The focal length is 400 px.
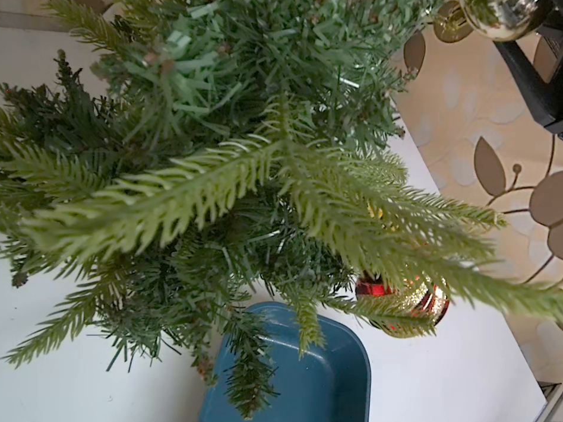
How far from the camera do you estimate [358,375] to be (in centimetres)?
42.8

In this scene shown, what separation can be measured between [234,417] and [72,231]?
37.6cm

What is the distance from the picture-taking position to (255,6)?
155 mm

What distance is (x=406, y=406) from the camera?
0.492 m

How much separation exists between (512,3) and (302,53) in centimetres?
13.5

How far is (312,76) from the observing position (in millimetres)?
176

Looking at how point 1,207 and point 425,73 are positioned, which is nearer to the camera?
point 1,207

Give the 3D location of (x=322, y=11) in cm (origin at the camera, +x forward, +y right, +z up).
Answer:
(14.9, 1.7, 6.9)

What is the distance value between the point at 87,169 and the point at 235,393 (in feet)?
0.500

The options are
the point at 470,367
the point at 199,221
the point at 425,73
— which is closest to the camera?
the point at 199,221

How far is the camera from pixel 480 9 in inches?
8.58

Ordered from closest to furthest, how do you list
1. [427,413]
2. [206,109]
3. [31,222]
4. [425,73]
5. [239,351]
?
[31,222] < [206,109] < [239,351] < [427,413] < [425,73]

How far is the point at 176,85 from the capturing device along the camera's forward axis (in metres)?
0.126

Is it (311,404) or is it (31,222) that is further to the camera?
(311,404)

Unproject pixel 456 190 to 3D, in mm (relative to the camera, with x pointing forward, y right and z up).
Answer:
(755, 360, 39)

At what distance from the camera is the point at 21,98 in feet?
0.653

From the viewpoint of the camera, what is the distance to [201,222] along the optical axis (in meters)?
0.115

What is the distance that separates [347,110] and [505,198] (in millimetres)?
641

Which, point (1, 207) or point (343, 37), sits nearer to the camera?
point (343, 37)

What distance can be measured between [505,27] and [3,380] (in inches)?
17.34

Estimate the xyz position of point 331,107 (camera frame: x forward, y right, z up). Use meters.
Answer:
(0.171, 0.022, 0.042)

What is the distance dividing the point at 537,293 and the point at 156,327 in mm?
189

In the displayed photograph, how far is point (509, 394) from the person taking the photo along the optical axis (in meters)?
0.570
